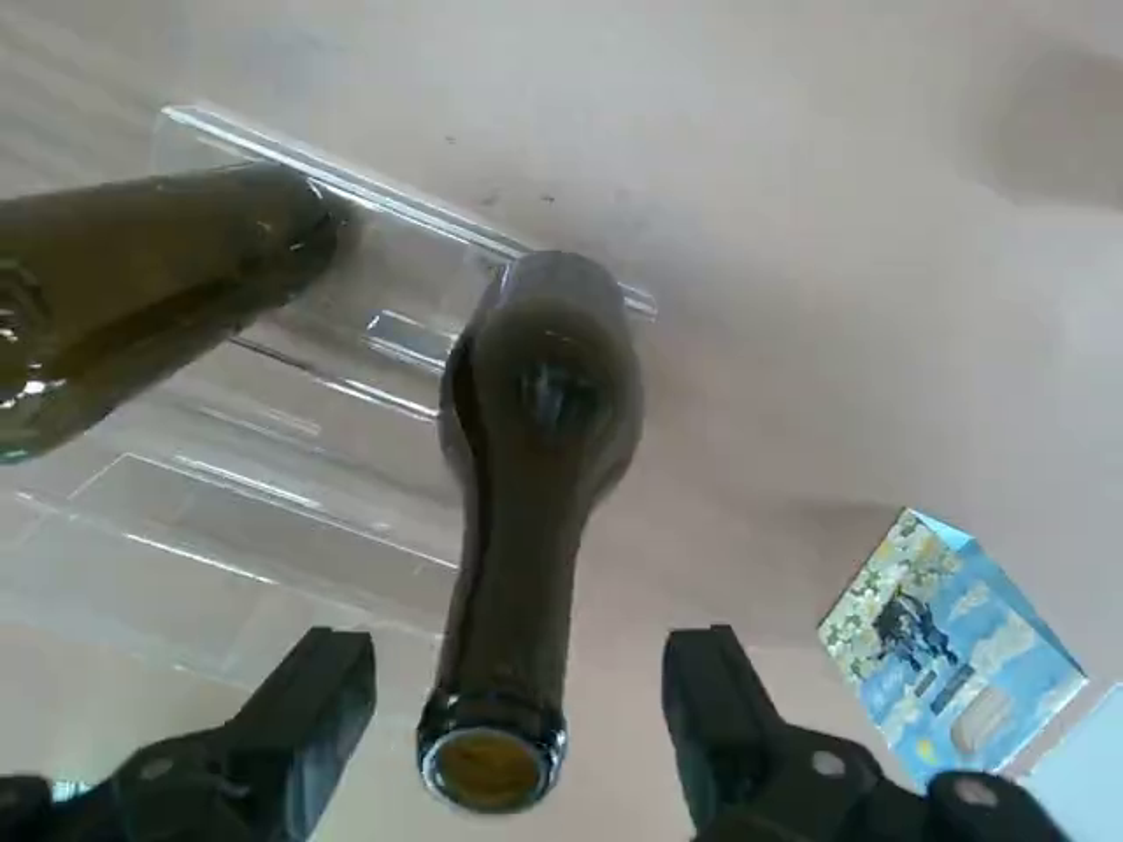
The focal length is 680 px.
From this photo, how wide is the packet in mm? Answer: 154mm.
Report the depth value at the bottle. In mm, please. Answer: 223mm.
